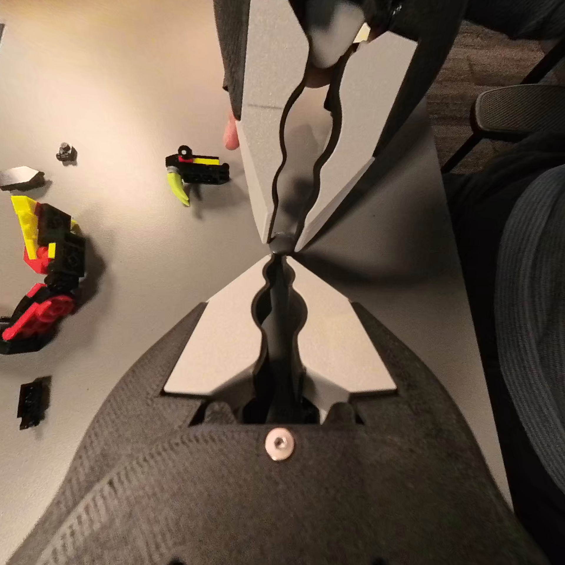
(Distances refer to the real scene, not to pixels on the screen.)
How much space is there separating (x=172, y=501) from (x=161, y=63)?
11.15 inches

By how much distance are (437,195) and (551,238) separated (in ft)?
0.299

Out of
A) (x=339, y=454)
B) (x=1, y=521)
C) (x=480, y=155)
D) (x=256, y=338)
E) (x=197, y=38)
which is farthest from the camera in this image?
(x=480, y=155)

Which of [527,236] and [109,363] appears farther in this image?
[527,236]

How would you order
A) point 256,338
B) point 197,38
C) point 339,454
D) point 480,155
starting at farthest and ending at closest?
point 480,155, point 197,38, point 256,338, point 339,454

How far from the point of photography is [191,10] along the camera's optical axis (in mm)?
218

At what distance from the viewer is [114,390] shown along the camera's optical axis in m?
0.064

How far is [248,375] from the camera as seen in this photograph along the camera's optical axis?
2.69 inches

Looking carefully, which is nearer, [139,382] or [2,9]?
[139,382]

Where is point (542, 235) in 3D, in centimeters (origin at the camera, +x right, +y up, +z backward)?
(20.1, 3.6, -18.3)

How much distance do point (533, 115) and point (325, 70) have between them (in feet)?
1.128

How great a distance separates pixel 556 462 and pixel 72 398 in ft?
1.030

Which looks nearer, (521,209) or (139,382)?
(139,382)

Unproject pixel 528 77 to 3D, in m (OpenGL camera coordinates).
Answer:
(0.542, 0.452, -0.522)

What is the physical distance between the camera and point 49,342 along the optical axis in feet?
0.441

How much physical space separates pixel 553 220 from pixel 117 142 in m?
0.334

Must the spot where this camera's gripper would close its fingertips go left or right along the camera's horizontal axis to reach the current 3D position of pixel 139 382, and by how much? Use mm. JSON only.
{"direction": "left", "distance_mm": 40}

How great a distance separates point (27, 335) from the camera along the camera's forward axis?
12.7 centimetres

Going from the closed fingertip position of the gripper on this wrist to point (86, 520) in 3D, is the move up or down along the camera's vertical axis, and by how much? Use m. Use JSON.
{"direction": "down", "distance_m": 0.056}

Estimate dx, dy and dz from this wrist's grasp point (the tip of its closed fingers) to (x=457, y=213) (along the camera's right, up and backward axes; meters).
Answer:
(0.189, 0.059, -0.104)

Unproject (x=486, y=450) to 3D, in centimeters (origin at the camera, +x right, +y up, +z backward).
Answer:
(11.1, -9.1, -12.9)

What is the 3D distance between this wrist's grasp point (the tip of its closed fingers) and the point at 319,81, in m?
0.110

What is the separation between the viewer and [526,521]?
0.687ft

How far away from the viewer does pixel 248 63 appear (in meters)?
0.096

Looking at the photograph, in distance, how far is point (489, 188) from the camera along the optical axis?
0.245m

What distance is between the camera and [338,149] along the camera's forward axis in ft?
0.366

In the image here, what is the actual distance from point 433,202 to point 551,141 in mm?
235
